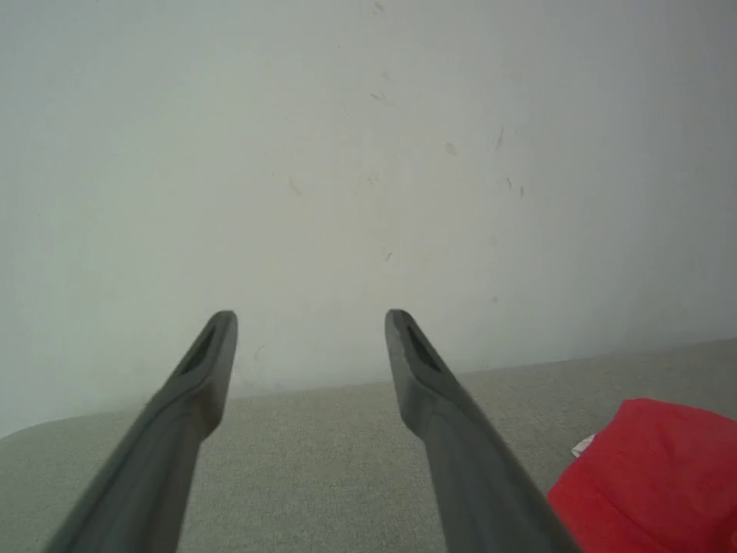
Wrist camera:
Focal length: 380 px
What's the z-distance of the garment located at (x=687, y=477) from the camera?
~22.3 cm.
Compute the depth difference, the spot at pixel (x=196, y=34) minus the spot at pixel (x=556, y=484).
~11.9 cm.
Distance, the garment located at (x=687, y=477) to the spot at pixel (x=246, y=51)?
~51.6 cm.
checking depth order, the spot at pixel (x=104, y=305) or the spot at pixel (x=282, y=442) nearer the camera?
The spot at pixel (x=282, y=442).
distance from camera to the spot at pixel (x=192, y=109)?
~40.8 cm.
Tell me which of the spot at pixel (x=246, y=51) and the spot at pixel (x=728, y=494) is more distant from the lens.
The spot at pixel (x=246, y=51).
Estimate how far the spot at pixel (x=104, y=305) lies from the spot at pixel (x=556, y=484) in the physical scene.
~54.0 cm.
